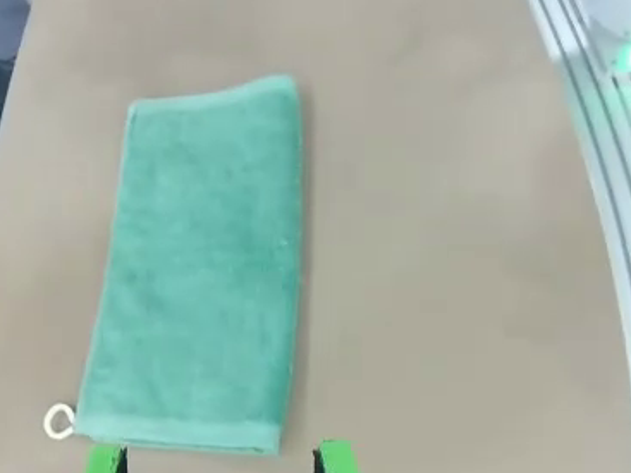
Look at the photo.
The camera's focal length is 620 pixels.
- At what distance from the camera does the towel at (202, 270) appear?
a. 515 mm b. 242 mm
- a. 515 mm
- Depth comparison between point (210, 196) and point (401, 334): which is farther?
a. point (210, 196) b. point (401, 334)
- a. point (210, 196)
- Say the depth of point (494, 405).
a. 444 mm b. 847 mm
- a. 444 mm
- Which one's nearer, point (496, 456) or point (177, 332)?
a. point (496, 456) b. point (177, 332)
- a. point (496, 456)
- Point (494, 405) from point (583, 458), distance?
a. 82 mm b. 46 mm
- a. 82 mm
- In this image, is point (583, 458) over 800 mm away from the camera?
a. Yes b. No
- b. No
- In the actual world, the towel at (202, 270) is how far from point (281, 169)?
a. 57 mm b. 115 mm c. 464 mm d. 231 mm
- b. 115 mm
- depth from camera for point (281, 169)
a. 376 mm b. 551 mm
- b. 551 mm
